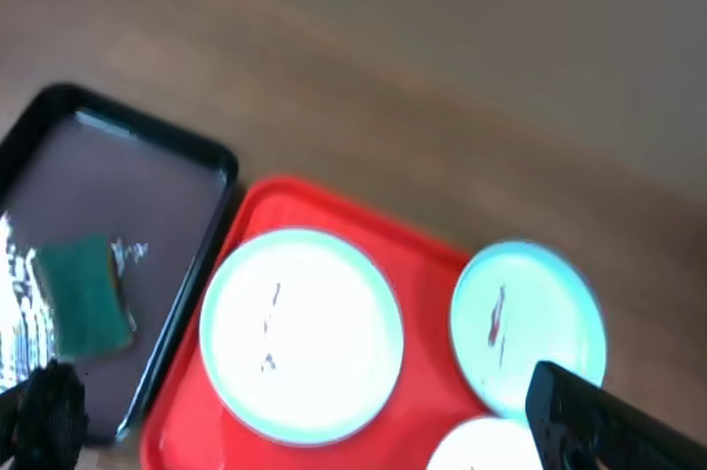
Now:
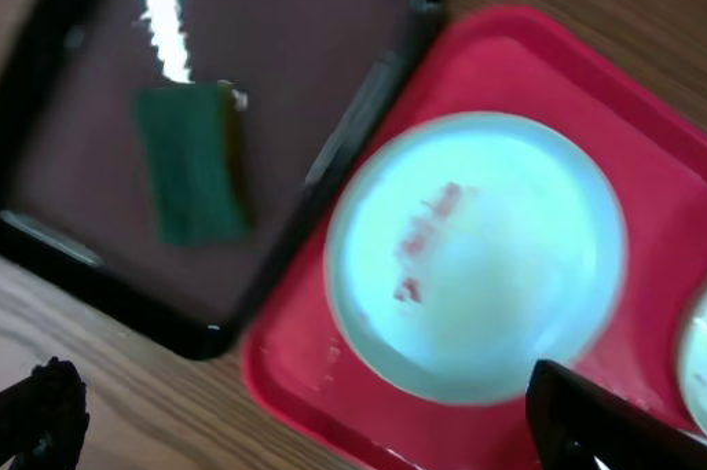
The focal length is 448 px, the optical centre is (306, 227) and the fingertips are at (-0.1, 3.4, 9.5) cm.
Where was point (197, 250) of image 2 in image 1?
[90, 361]
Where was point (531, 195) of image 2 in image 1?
[329, 279]
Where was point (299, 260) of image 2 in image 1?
[179, 357]
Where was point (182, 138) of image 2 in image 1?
[76, 272]
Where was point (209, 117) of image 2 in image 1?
[97, 256]
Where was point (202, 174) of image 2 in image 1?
[94, 296]
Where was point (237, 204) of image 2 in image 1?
[124, 313]
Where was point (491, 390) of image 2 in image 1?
[343, 427]
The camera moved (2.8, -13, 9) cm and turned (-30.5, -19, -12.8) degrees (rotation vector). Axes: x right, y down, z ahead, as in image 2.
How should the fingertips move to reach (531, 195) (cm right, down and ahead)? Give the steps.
Match in image 1: (329, 279)
Lens distortion: small
Corrected for the turn = (329, 279) rotated by (30.5, 19, 12.8) degrees = (514, 47)
Shift in y = 47 - 195 = -148 px
Pixels from centre = 47 - 227 = -180 px
Depth = (focal length * move down - pixels from centre * move ahead) / shift = (448 * (-13) - (-180) * 9) / (-148) = (-5824 - (-1620)) / (-148) = -4204 / (-148) = 28.4 cm
Right of the camera = (x - centre x) * depth / focal length = (531 - 306) * 28.4 / 448 = 14.3 cm
Down from the camera = (y - centre y) * depth / focal length = (195 - 227) * 28.4 / 448 = -2.0 cm
From the fingertips = (right, down, depth) - fingertips = (14.3, -2.0, 28.4) - (-0.1, 3.4, 9.5) = (14.4, -5.4, 18.9) cm
Between the fingers? no
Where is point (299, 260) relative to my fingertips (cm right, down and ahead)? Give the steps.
Match in image 1: (179, 357)
Lens distortion: small
Corrected for the turn = (179, 357) rotated by (30.5, 19, 12.8) degrees = (335, 98)
Shift in y = 98 - 260 = -162 px
Pixels from centre = 98 - 227 = -129 px
Depth = (focal length * move down - pixels from centre * move ahead) / shift = (448 * (-13) - (-129) * 9) / (-162) = (-5824 - (-1161)) / (-162) = -4663 / (-162) = 28.8 cm
Right of the camera = (x - centre x) * depth / focal length = (299 - 306) * 28.8 / 448 = -0.5 cm
Down from the camera = (y - centre y) * depth / focal length = (260 - 227) * 28.8 / 448 = 2.1 cm
From the fingertips = (right, down, depth) - fingertips = (-0.5, 2.1, 28.8) - (-0.1, 3.4, 9.5) = (-0.4, -1.3, 19.3) cm
Between the fingers? no
